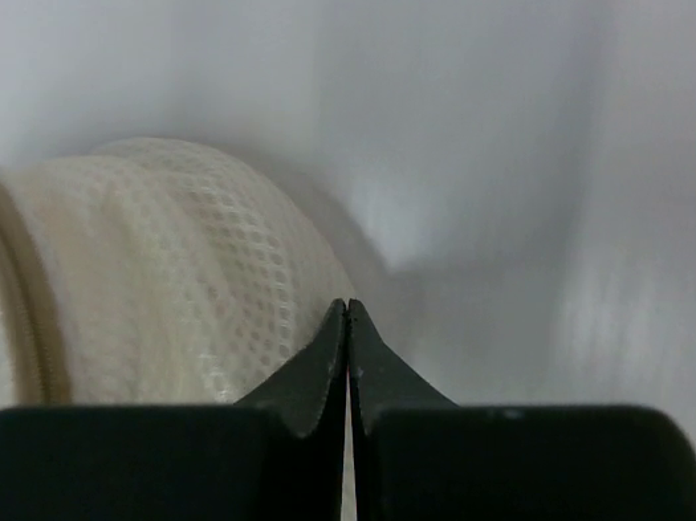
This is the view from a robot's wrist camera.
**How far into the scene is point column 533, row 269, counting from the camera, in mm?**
145

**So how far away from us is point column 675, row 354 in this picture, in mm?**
135

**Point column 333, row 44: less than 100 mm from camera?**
no

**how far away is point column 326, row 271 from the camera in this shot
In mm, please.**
157

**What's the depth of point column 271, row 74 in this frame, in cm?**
16.4

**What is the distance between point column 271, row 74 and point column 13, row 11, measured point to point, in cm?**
12.0

